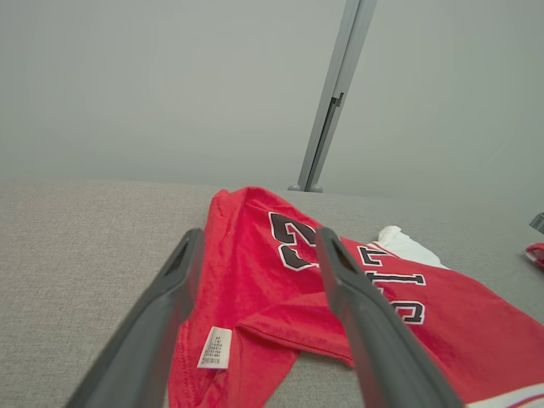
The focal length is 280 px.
For this image, determine the depth of the spot seen at (255, 289). approx. 10.7in
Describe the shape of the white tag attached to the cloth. The tag is roughly rectangular.
How far is the spot seen at (255, 289) located from point (0, 103)? approx. 26.7in
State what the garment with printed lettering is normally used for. It is normally worn on the body as clothing, often for sports.
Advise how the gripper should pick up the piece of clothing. Pinch a raised fold and lift gently.
How far does point (199, 98) lie from the point of view of this shot? approx. 24.6in
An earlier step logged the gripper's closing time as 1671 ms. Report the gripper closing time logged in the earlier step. 1671 ms
